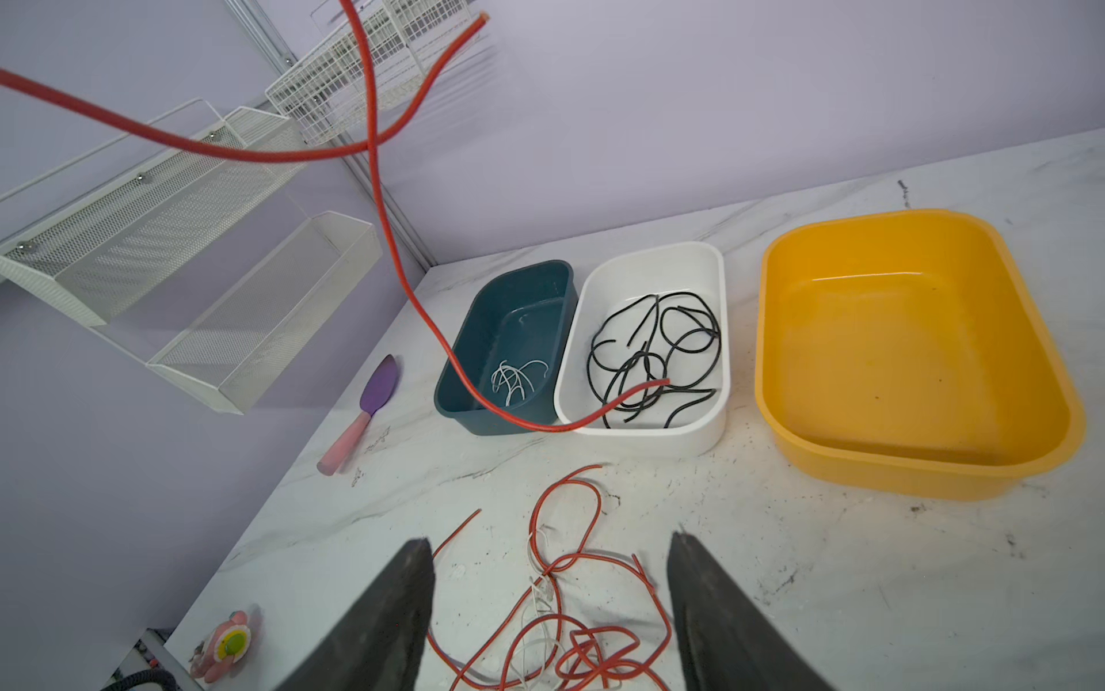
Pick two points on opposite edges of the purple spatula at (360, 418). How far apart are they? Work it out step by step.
Physical size ≈ 19.6 cm
Endpoints: (327, 475), (395, 361)
Size in the image = √((395 − 327)² + (475 − 361)²) = 133 px
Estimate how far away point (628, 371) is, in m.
0.451
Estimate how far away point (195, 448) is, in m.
0.573
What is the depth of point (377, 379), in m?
0.668
